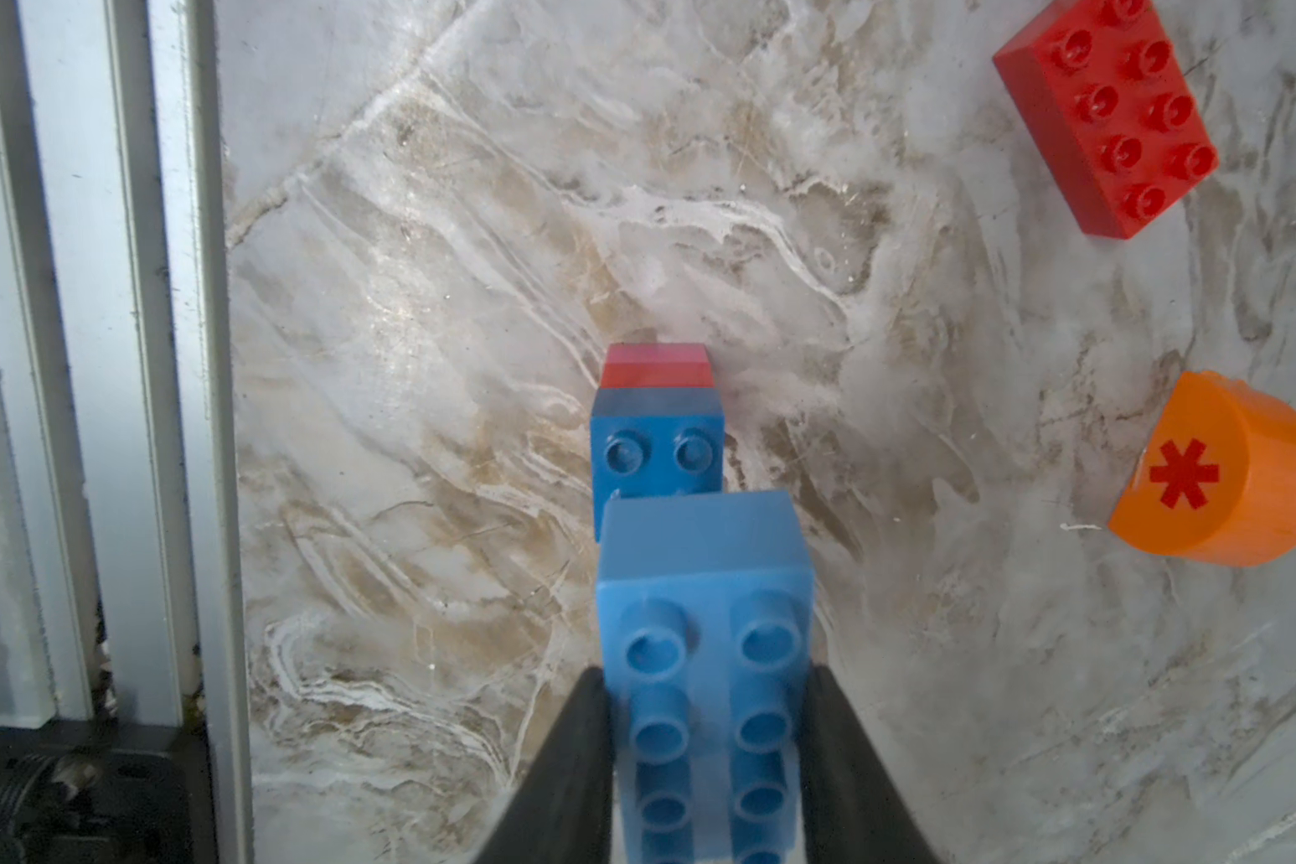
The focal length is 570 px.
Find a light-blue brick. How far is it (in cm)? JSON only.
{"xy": [707, 580], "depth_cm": 8.2}
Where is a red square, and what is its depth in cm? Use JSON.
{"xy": [1086, 67], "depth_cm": 15.5}
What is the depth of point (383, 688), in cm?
21.8
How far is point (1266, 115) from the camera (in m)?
0.182
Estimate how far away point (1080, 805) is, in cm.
28.0
